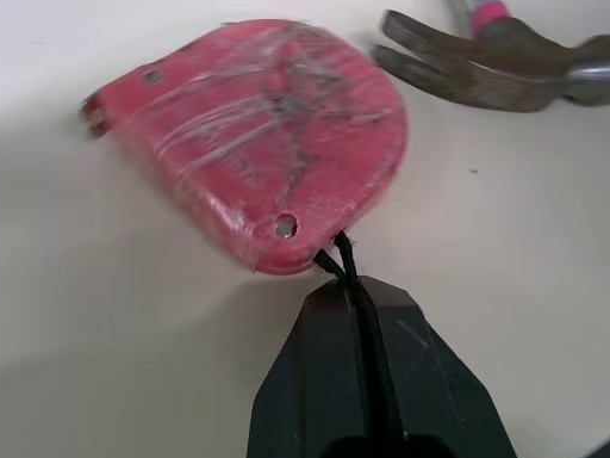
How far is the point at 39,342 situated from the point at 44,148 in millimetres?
46

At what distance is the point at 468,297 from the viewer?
100mm

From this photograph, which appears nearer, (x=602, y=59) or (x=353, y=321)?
(x=353, y=321)

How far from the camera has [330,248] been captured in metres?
0.096

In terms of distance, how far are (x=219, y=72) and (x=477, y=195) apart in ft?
0.217

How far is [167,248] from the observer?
98 mm

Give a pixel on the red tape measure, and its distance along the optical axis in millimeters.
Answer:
(253, 140), 98 millimeters

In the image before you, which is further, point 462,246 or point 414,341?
point 462,246

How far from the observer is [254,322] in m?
0.092

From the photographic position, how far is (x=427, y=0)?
148 millimetres

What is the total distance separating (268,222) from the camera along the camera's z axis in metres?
0.088

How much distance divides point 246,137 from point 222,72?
0.020 metres

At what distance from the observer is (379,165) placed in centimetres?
9.8

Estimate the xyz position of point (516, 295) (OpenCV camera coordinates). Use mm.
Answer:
(46, 14, 102)

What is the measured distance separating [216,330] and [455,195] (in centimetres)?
6.4

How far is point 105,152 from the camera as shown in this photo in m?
0.108

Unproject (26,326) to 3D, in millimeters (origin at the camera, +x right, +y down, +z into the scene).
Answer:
(-52, 18, 87)
